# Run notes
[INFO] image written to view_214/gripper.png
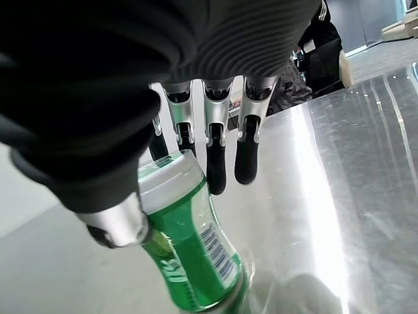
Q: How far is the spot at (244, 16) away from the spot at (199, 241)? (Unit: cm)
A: 9.4 centimeters or so.
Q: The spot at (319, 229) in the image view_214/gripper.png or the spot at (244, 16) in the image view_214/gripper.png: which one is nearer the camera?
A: The spot at (244, 16) in the image view_214/gripper.png is closer.
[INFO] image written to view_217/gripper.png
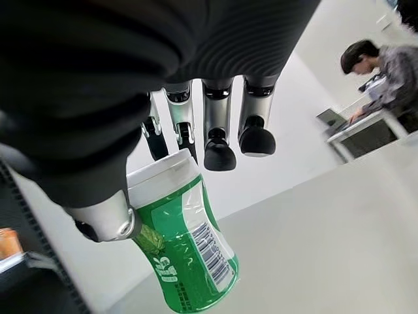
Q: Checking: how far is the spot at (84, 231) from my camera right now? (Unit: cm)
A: About 7.3 centimeters from the camera.
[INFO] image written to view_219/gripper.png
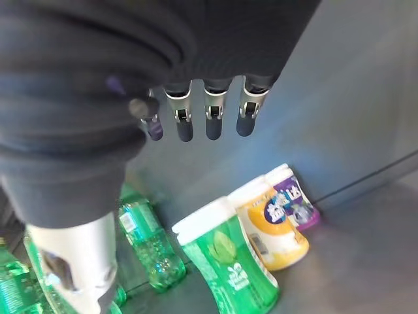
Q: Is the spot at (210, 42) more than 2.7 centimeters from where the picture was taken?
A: Yes.
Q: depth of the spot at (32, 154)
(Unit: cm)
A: Around 5.5 centimeters.
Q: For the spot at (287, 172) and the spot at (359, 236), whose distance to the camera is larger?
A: Probably the spot at (287, 172).
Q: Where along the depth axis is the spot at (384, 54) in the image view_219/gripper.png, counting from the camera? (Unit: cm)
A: It's 26.3 centimeters away.
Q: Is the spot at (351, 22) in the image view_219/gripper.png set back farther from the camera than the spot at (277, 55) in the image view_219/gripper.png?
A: Yes.
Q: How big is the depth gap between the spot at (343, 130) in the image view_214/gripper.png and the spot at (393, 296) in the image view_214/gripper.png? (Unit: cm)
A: 17.1 centimeters.
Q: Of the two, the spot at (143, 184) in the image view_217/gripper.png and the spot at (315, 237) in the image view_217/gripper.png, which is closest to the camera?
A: Closer: the spot at (143, 184) in the image view_217/gripper.png
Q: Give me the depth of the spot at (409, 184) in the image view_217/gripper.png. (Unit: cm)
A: 25.8 centimeters, roughly.
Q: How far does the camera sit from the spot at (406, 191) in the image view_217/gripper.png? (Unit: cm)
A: Around 24.7 centimeters.
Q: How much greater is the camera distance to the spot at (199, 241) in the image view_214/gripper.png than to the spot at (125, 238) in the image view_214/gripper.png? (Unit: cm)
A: The spot at (199, 241) in the image view_214/gripper.png is 3.4 centimeters farther back.
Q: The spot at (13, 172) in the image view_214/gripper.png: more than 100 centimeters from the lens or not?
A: No.
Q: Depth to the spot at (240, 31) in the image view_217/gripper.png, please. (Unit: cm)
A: 5.9 centimeters.
